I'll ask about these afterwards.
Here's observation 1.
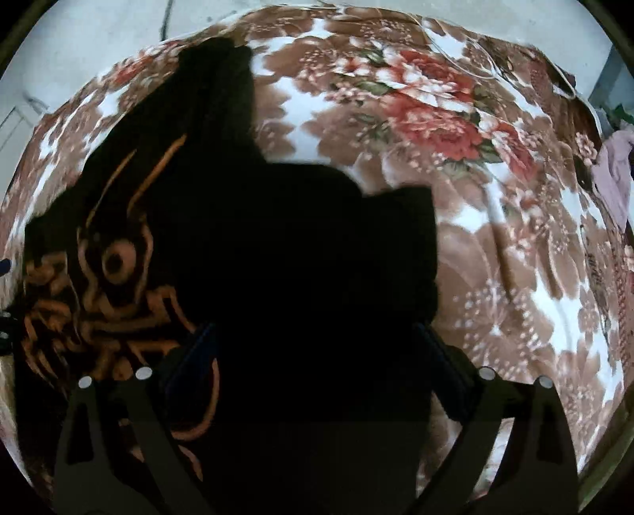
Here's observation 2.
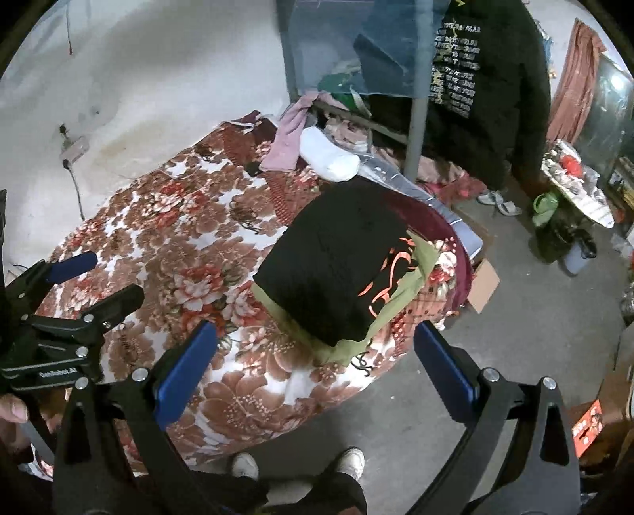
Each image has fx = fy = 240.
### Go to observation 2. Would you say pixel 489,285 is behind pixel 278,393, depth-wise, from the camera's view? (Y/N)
Y.

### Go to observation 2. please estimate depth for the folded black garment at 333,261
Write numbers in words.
Forty-five centimetres.

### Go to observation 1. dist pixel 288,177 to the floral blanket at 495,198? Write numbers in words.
Twenty-three centimetres.

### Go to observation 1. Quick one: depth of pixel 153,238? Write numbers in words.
Sixteen centimetres.

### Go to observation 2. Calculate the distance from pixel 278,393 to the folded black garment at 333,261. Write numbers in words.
Thirty centimetres.

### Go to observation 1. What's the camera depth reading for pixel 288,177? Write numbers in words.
Eighteen centimetres.

